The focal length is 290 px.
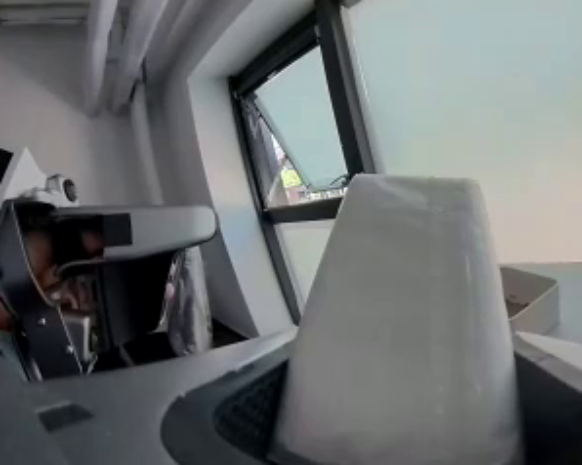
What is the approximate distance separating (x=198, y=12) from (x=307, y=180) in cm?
105.9

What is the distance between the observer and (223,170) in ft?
5.944

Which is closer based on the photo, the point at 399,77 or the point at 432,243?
the point at 432,243

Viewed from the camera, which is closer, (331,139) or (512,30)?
(512,30)

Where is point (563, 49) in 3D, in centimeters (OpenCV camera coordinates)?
(68.8, -49.7, 46.5)

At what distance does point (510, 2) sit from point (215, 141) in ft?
5.351

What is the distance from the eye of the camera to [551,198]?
0.636 meters

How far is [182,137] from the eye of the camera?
6.484 feet

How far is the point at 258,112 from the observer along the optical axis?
72.13 inches

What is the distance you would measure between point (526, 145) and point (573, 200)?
22.4cm

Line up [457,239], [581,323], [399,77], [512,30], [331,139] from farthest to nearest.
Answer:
[331,139] > [399,77] > [512,30] > [581,323] > [457,239]

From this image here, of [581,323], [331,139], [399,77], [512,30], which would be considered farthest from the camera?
[331,139]

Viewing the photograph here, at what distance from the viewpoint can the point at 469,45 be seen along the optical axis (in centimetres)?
68.8

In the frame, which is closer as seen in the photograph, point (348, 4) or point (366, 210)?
point (366, 210)

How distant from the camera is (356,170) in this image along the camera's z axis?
115.3 centimetres

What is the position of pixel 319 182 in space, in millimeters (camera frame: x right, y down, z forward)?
(144, -265, 1594)

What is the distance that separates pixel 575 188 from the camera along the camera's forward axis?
56.7 centimetres

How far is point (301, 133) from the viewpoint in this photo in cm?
157.8

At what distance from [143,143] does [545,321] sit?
2.475 m

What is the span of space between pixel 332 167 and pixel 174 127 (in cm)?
126.4

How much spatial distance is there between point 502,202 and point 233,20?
128.0 centimetres

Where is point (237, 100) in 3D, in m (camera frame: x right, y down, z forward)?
(-0.365, -0.791, 1.804)

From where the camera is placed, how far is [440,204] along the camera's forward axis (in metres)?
0.100
